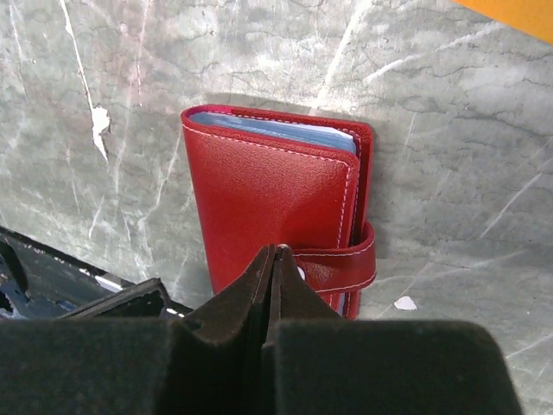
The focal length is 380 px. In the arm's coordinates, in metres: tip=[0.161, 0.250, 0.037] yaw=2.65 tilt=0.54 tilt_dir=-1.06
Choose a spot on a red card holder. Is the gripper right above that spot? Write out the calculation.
Red card holder: pixel (281, 189)
Spot straight below the gripper: (284, 240)
Error right in the image: about -0.002 m
Error up in the image: about 0.024 m
Image right, in the arm's axes = (cos(yaw), sin(yaw)) = (cos(2.65), sin(2.65)) = (-0.882, 0.472)
Image up, in the arm's axes = (-sin(yaw), cos(yaw)) = (-0.472, -0.882)
Move = error right * image right + error up * image up = -0.002 * (-0.882, 0.472) + 0.024 * (-0.472, -0.882) = (-0.010, -0.022) m
New position = tip + move = (0.161, 0.250) + (-0.010, -0.022) = (0.151, 0.228) m
Distance to move = sqrt((-0.010)^2 + (-0.022)^2) = 0.024 m
Lined up (within 0.02 m)? 0.024 >= 0.02, so no
